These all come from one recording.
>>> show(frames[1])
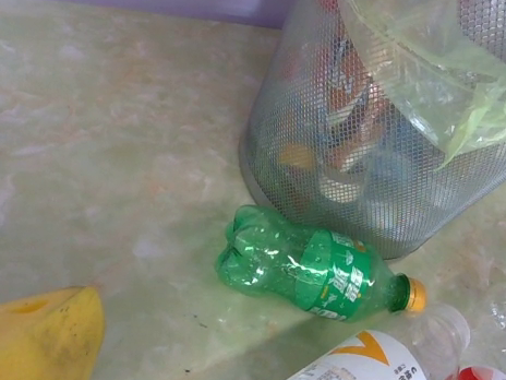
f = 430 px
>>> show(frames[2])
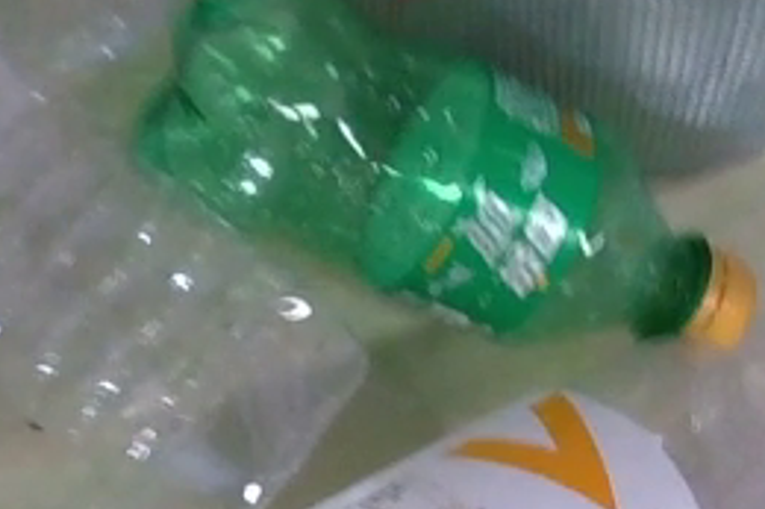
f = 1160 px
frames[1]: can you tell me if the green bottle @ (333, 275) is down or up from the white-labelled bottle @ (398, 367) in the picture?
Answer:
up
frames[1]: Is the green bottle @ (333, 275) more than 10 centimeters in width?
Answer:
Nope.
